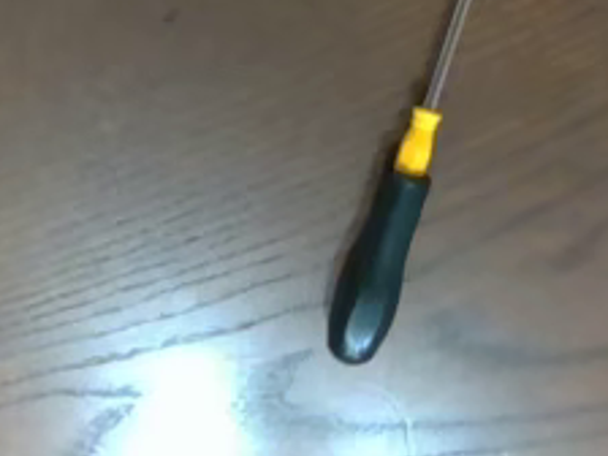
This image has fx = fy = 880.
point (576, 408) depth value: 356 millimeters
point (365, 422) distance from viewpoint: 360 millimeters
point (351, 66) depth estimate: 317 millimeters
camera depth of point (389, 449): 363 millimeters
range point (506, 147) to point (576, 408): 110 millimeters
